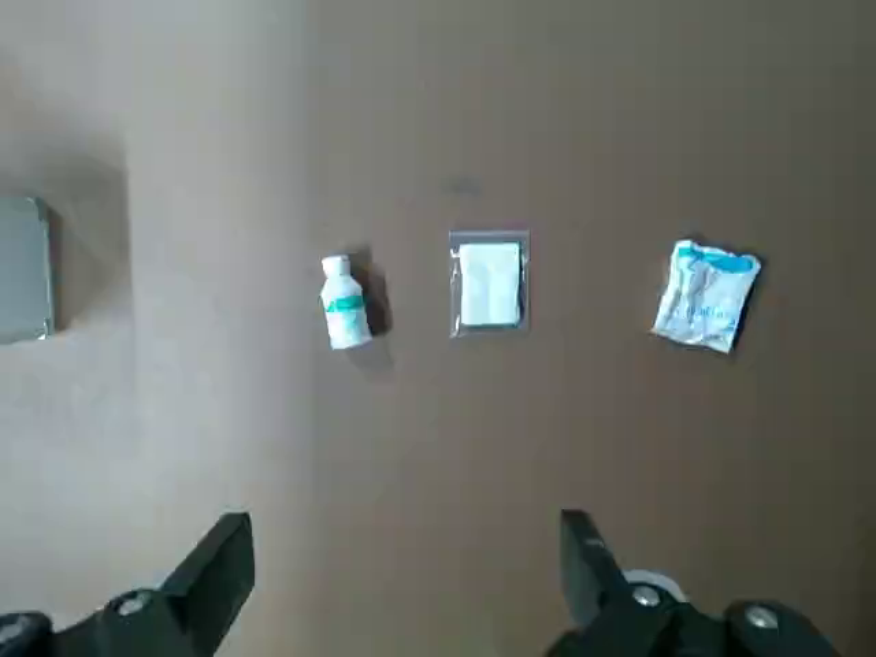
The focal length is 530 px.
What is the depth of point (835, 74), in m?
0.556
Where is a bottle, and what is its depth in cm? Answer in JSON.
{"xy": [342, 293], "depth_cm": 56.8}
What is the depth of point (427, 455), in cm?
63.2
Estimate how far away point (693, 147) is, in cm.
57.2
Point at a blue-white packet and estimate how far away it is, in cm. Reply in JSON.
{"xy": [709, 284], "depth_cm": 58.6}
